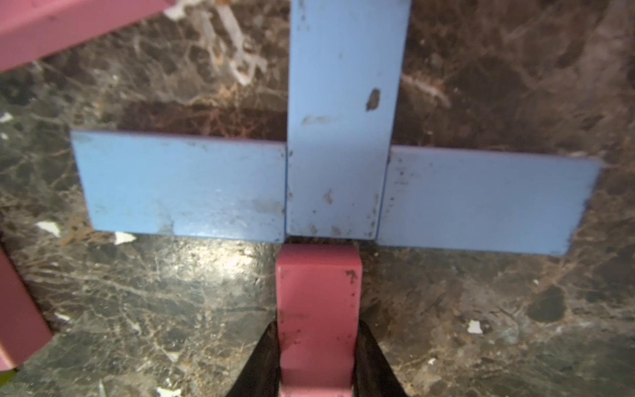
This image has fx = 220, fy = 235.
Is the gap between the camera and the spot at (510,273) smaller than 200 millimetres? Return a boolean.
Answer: True
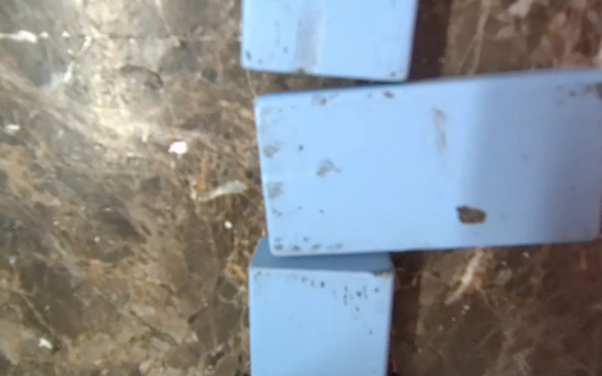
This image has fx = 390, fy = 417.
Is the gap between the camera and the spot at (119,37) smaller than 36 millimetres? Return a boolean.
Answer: False
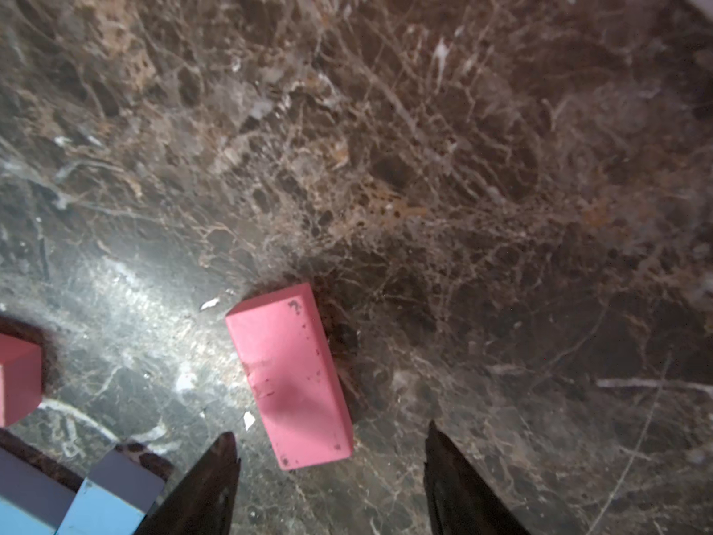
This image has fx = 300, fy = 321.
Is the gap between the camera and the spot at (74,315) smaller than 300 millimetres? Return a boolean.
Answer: True
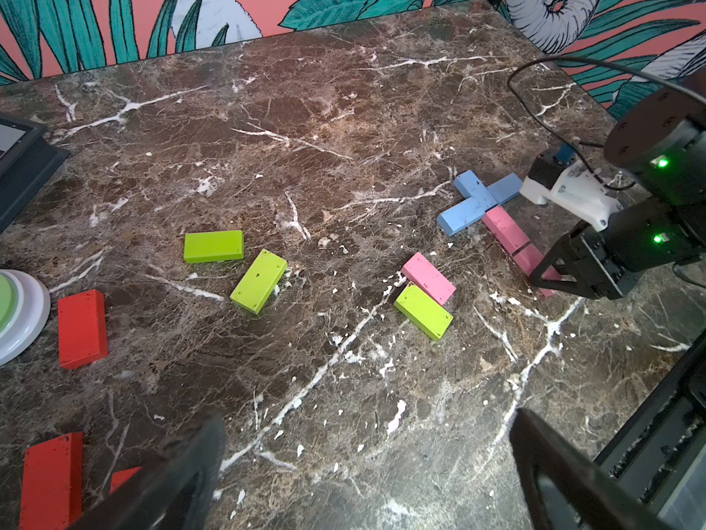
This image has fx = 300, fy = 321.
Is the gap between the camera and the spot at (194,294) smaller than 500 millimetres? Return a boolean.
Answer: True
